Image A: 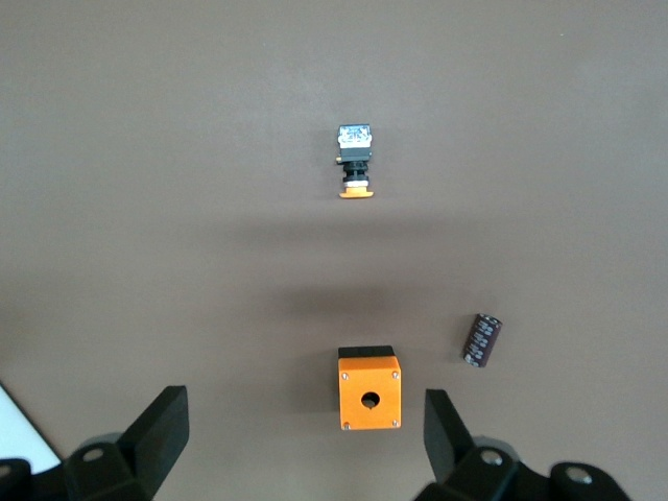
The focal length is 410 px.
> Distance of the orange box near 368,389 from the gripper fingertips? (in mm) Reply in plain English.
The Euclidean distance from the gripper fingertips to the orange box near 368,389 is 326 mm.
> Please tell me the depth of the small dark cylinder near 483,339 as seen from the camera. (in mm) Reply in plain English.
The distance from the camera to the small dark cylinder near 483,339 comes out to 500 mm.
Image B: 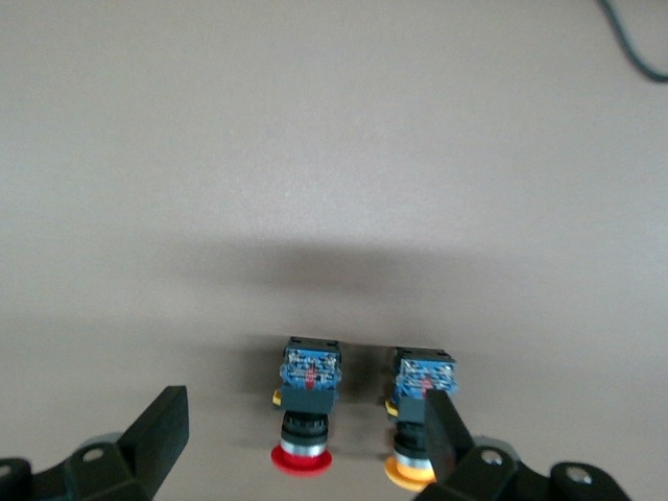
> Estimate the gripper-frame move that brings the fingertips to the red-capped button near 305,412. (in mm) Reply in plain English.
The move that takes the tool tip to the red-capped button near 305,412, in its own frame, is 7 mm to the left, 47 mm down and 76 mm forward.
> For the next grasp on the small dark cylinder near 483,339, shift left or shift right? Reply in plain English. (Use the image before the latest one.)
Measured against the claw, the small dark cylinder near 483,339 lies right.
